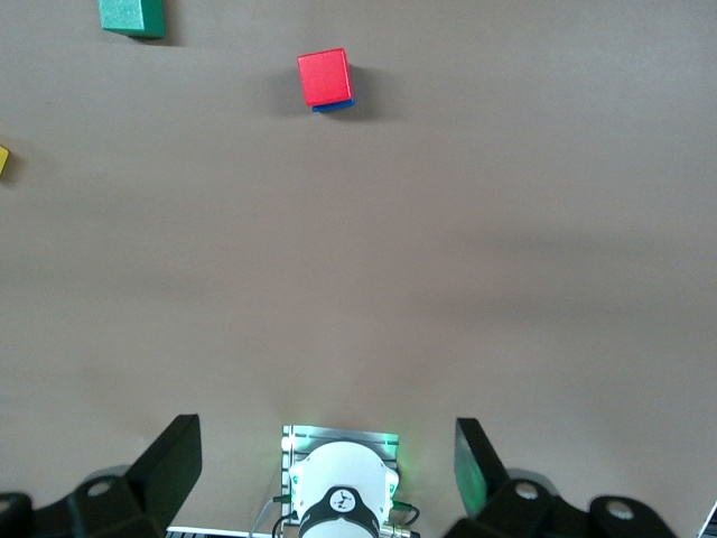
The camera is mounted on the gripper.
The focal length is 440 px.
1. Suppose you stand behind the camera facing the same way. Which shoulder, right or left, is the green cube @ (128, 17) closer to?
left
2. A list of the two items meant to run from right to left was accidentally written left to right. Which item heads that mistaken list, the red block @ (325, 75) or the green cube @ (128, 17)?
the green cube
